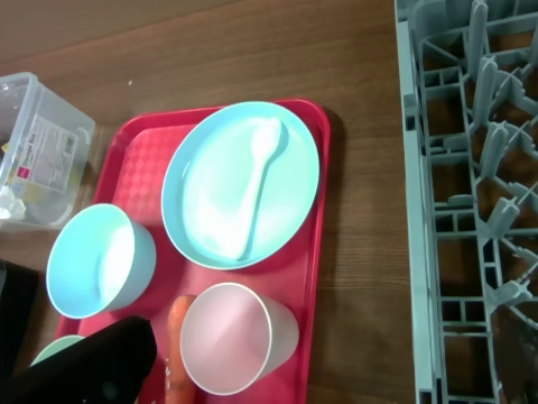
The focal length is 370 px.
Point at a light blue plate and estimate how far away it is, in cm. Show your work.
Position in the image: (211, 163)
Edge pixels: (177, 248), (302, 122)
Apparent span = √((302 - 177)² + (248 - 122)²) = 177 px
Physical span ≈ 18.5 cm
Depth = focal length × physical span / apparent span = 370 × 18.5 / 177 = 38.7 cm
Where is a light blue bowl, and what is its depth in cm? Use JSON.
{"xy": [102, 259], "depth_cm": 42.6}
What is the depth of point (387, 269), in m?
0.32
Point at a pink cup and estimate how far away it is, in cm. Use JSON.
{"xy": [239, 332], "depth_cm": 32.5}
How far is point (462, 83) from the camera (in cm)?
33.4
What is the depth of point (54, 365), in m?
0.07
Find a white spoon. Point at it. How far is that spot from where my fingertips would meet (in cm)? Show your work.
Where the fingertips would meet: at (320, 334), depth ≈ 9.5 cm
White spoon: at (269, 130), depth ≈ 39.5 cm
Ahead = object depth - fingertip depth = 39.5 - 9.5 = 30.0 cm
Right of the fingertips ≈ -5.6 cm
Down from the fingertips ≈ -11.1 cm
Straight-line distance = √(ahead² + right² + down²) = √(30.0² + (-5.6)² + (-11.1)²) = 32.5 cm
